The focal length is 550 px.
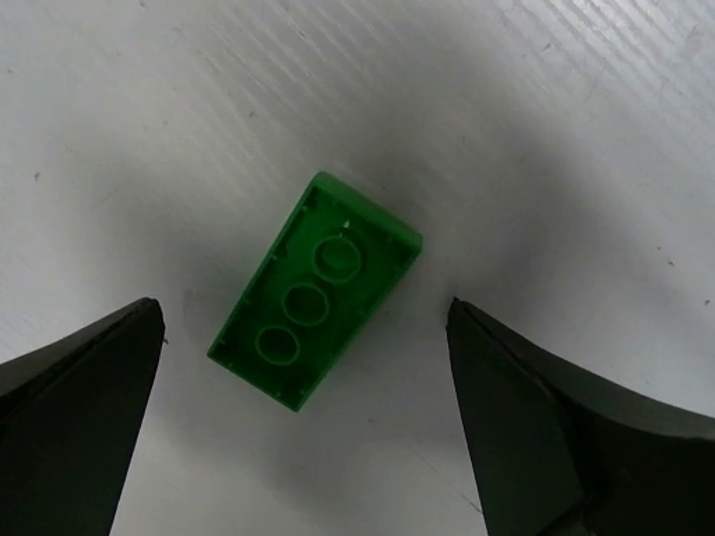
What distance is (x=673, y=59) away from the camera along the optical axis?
0.384 feet

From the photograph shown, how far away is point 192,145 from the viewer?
0.143 m

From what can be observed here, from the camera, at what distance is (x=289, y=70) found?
0.429ft

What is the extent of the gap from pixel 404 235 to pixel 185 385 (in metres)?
0.094

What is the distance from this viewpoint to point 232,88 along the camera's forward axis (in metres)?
0.135

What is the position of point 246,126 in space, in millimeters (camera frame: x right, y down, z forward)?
(-29, -36, 138)

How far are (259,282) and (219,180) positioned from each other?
0.030 meters

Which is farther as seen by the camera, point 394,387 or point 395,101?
point 394,387

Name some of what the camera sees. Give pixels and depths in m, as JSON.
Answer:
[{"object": "dark green flat lego", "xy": [316, 291], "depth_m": 0.144}]

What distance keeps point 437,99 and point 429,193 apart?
0.023 meters

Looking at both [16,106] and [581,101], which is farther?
[16,106]

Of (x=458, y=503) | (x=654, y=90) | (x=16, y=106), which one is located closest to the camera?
(x=654, y=90)

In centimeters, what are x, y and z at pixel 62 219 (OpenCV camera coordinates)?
(-8.9, -1.5, 16.0)

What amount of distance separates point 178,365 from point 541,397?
0.402ft

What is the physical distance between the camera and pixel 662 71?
11.8 centimetres

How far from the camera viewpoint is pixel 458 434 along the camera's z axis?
167mm

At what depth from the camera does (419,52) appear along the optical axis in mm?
124

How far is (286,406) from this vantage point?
158 mm
